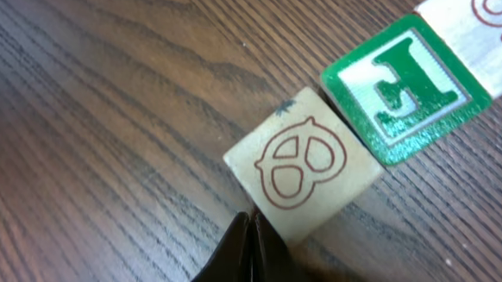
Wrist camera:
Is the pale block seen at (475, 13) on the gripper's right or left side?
right
